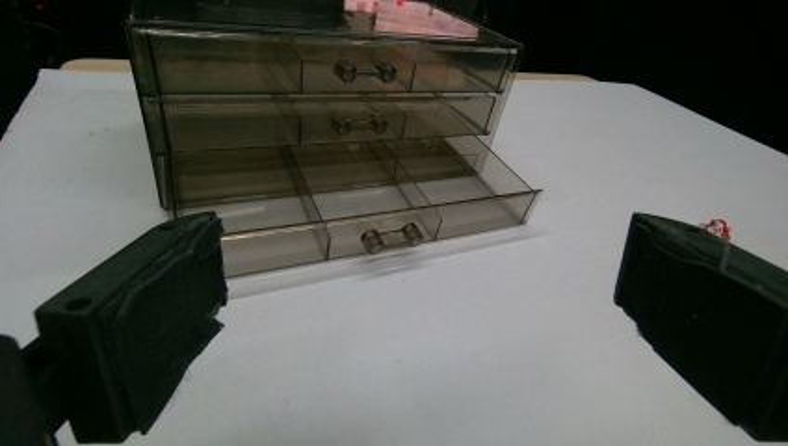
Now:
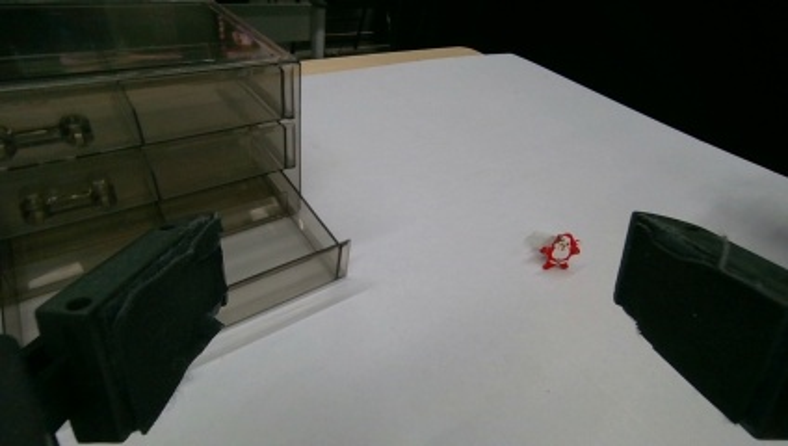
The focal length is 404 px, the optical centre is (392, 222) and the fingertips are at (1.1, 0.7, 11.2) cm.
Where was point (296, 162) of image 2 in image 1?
[492, 130]
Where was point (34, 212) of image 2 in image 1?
[340, 127]
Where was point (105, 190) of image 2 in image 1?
[380, 120]
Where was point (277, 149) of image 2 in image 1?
[471, 118]
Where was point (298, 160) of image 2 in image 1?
[494, 129]
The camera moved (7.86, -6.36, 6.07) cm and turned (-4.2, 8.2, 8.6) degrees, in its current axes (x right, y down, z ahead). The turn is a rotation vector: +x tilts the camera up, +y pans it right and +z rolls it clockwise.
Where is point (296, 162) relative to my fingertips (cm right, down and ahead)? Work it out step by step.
In image 1: (492, 130)
Lens distortion: small
With the camera's turn undone = (492, 130) rotated by (4.2, -8.2, -8.6) degrees = (417, 91)
Parallax in x = 417 - 296 = 121 px
Pixels from centre = 417 - 392 = 25 px
Depth = (focal length * move right - pixels from centre * move ahead) / parallax = (404 * 7.86 - 25 * 6.07) / 121 = (3175.44 - 151.75) / 121 = 3023.69 / 121 = 25.0 cm
Right of the camera = (x - centre x) * depth / focal length = (296 - 392) * 25.0 / 404 = -5.9 cm
Down from the camera = (y - centre y) * depth / focal length = (162 - 222) * 25.0 / 404 = -3.7 cm
From the fingertips = (right, down, depth) - fingertips = (-5.9, -3.7, 25.0) - (1.1, 0.7, 11.2) = (-7.0, -4.4, 13.8) cm
Between the fingers? no
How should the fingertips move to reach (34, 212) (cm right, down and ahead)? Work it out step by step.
In image 1: (340, 127)
Lens distortion: small
With the camera's turn undone = (340, 127) rotated by (4.2, -8.2, -8.6) degrees = (261, 105)
Parallax in x = 261 - 34 = 227 px
Pixels from centre = 261 - 392 = -131 px
Depth = (focal length * move right - pixels from centre * move ahead) / parallax = (404 * 7.86 - (-131) * 6.07) / 227 = (3175.44 - (-795.17)) / 227 = 3970.61 / 227 = 17.5 cm
Right of the camera ≈ -15.7 cm
Down from the camera ≈ -0.4 cm
From the fingertips = (right, down, depth) - fingertips = (-15.7, -0.4, 17.5) - (1.1, 0.7, 11.2) = (-16.8, -1.1, 6.3) cm
Between the fingers? no
